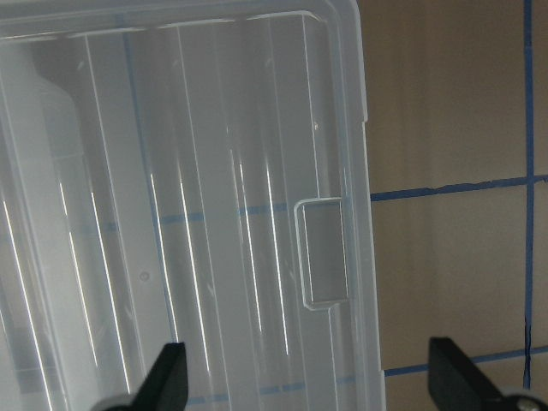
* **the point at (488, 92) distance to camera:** 18.9 inches
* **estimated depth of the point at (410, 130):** 18.8 inches
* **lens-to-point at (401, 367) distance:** 20.9 inches
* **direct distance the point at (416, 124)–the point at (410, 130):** 0.4 inches
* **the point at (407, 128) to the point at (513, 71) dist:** 5.8 inches
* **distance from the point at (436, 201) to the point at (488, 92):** 5.7 inches
